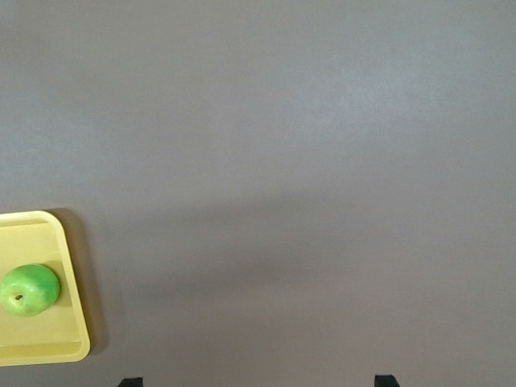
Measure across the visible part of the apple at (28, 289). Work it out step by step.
True size ≈ 8.0 cm
Edge pixels: (28, 264), (28, 315)
Size in the image = 315 - 264 = 51 px
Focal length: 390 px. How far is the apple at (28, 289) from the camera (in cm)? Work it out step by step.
Distance = focal length * true size / size in the image = 390 * 8.0 / 51 = 61.2 cm
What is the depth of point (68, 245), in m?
0.616
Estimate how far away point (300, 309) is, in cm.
64.9
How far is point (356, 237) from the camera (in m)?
0.614
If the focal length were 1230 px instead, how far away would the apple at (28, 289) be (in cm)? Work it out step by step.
Distance = focal length * true size / size in the image = 1230 * 8.0 / 51 = 192.9 cm
